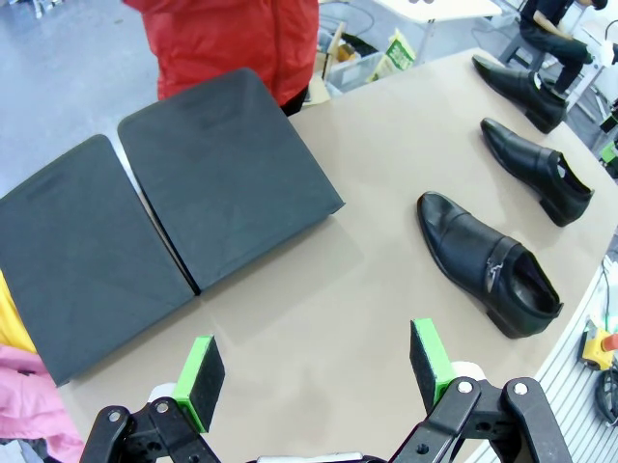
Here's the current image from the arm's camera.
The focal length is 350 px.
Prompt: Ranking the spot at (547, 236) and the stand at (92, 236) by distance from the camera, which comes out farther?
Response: the spot at (547, 236)

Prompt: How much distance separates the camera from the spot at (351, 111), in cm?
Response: 61.4 centimetres

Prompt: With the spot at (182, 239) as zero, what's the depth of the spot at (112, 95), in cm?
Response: 139.5 centimetres

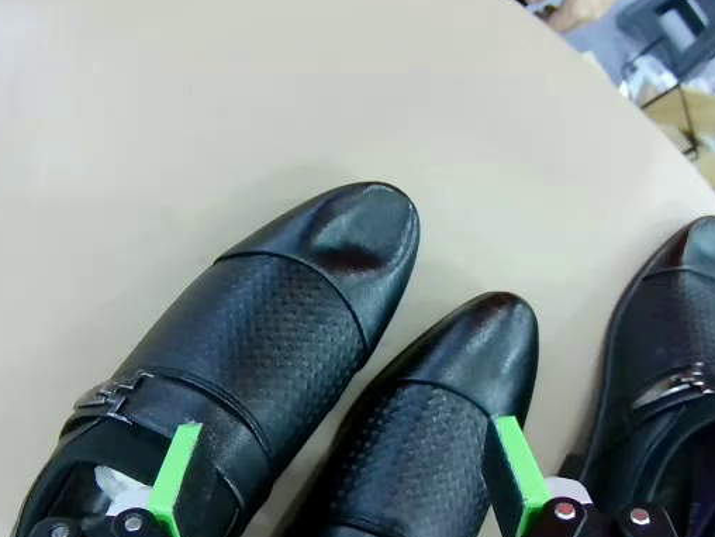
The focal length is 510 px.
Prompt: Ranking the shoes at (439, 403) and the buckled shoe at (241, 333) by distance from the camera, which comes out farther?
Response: the shoes

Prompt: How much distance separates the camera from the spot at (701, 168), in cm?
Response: 115.4 centimetres

